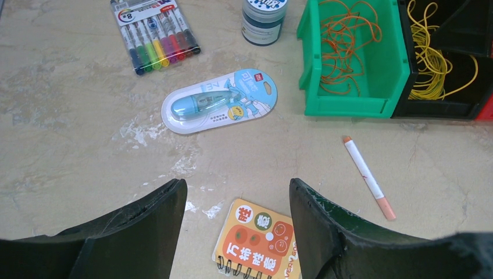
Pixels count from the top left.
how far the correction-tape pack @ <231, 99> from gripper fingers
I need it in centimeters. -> It's 23.0 centimeters.
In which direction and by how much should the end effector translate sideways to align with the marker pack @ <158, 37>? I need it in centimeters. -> For the marker pack @ <158, 37>: 13.0 centimeters to the left.
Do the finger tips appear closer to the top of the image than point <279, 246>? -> Yes.
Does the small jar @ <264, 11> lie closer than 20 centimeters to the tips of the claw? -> No
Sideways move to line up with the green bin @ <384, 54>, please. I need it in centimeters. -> 19.3 centimeters to the right or so.
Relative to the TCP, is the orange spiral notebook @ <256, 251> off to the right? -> Yes
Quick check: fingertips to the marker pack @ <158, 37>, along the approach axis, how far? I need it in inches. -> 11.3 inches more.
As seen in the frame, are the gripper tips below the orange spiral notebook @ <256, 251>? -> No.
